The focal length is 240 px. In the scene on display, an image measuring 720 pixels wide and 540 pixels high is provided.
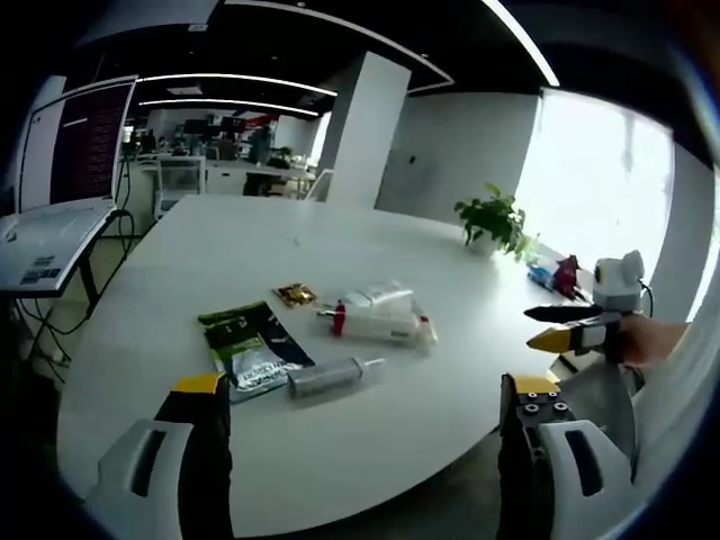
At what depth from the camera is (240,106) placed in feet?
14.201

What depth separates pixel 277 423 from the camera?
0.646 feet

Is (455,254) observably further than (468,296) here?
Yes

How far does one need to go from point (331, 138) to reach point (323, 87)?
2.617 metres

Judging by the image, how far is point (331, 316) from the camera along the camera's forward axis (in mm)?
380

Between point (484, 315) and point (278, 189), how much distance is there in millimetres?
3602

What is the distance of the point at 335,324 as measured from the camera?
0.344 metres

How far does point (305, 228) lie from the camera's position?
762 millimetres

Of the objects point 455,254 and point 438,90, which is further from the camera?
point 438,90

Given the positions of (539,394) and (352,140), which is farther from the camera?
(352,140)

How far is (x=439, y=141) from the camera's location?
2954 millimetres

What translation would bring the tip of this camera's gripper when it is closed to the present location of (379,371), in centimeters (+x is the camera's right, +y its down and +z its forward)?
(2.2, 8.7, 17.8)

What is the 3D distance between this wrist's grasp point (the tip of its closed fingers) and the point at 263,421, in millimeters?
162

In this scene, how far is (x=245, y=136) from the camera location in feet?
12.912

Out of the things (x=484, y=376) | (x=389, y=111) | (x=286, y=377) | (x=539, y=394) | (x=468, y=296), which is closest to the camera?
(x=539, y=394)

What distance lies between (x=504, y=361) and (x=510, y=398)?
37.5 cm

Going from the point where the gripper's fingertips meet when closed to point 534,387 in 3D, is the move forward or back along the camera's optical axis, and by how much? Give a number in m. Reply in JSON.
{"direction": "back", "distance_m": 0.048}

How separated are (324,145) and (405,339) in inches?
125.59

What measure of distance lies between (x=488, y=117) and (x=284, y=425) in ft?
11.095

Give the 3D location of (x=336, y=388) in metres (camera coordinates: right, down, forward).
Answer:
(-0.034, 0.143, 0.261)

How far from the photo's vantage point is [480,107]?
7.651 feet

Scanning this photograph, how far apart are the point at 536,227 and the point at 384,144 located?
215.8cm

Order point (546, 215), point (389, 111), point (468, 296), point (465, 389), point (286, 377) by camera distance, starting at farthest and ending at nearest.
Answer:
point (389, 111) > point (546, 215) > point (468, 296) > point (465, 389) > point (286, 377)

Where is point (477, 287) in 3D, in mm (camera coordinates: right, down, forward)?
(345, 53, 676)

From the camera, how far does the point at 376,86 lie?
7.774ft

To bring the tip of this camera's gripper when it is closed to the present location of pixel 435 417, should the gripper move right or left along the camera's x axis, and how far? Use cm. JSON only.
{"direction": "right", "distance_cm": 9.0}

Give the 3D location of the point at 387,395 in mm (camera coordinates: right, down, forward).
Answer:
(28, 156, 268)
